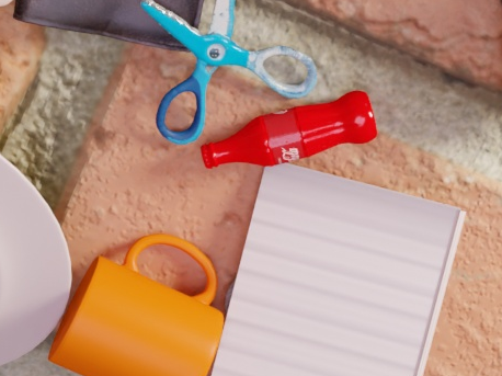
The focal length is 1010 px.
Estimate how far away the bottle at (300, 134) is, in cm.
68.5
